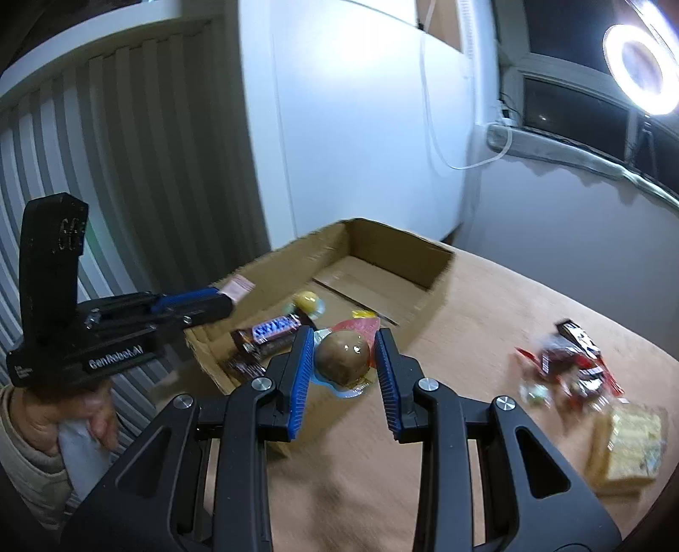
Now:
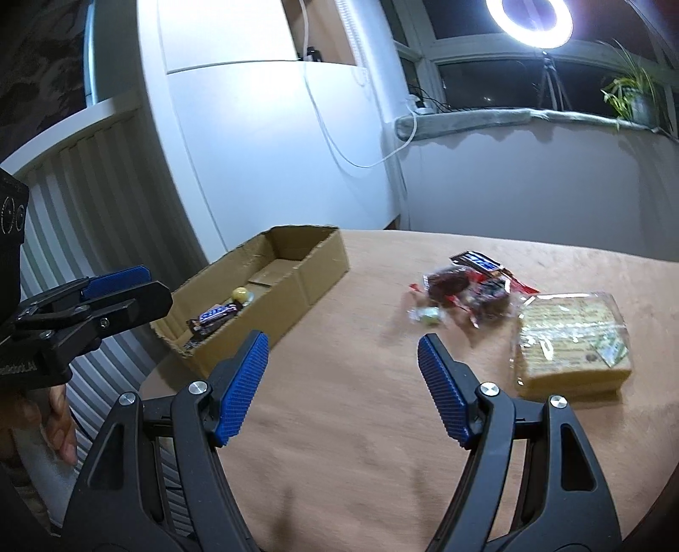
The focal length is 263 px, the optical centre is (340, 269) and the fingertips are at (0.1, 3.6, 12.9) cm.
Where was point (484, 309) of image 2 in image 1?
[585, 401]
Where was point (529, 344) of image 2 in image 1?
[614, 448]
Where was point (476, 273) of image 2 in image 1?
[584, 358]
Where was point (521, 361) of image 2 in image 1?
[606, 464]
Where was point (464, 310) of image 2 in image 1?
[566, 394]
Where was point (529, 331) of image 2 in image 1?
[618, 437]
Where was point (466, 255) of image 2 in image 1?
[568, 325]
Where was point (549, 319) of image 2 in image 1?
[631, 428]
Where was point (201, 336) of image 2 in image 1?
[253, 359]
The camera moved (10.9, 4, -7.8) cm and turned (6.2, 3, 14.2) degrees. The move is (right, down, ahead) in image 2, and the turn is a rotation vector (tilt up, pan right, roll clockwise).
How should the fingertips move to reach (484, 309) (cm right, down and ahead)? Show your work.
Same point in image 1: (585, 401)
Lens distortion: too large to triangulate
Depth ≈ 21.4 cm
Right of the camera ≈ 13.3 cm
Down from the camera ≈ 3.7 cm
From the fingertips = (right, down, depth) − fingertips = (13.3, 3.7, 21.4) − (0.1, 3.6, 12.9) = (13.2, 0.1, 8.5) cm
Between the fingers? no
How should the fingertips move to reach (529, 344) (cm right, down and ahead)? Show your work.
Same point in image 1: (614, 448)
Lens distortion: too large to triangulate
Depth ≈ 14.5 cm
Right of the camera ≈ 13.4 cm
Down from the camera ≈ 5.3 cm
From the fingertips = (right, down, depth) − fingertips = (13.4, 5.3, 14.5) − (0.1, 3.6, 12.9) = (13.3, 1.7, 1.6) cm
Between the fingers? no
